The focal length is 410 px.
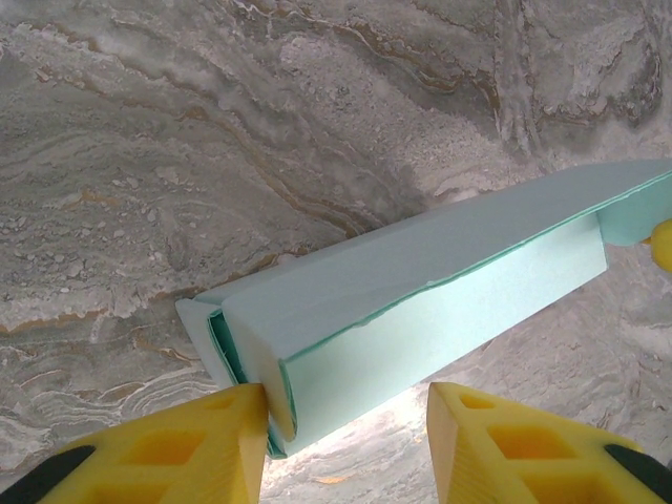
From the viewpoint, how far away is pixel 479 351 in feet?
0.888

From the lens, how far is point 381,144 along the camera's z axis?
0.249 metres

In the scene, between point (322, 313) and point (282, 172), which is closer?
point (322, 313)

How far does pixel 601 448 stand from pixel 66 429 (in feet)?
0.622

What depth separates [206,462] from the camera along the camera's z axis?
6.0 cm

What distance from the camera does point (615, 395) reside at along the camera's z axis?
1.098 feet

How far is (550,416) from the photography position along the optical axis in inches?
2.84

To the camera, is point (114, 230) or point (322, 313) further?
point (114, 230)

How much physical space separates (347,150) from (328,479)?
0.180 m

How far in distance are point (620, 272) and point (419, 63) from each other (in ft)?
0.820

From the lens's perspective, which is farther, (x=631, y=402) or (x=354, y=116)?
(x=631, y=402)

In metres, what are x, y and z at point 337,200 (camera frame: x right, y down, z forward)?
(-0.002, -0.030, 0.233)

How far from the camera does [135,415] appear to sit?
0.178 m

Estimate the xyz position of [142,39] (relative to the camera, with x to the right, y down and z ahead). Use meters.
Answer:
(-0.094, -0.101, 0.192)

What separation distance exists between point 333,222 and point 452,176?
9.5cm

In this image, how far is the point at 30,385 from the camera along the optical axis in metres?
0.163

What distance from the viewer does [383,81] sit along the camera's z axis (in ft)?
0.834

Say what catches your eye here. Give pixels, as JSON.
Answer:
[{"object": "paper box", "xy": [441, 284]}]
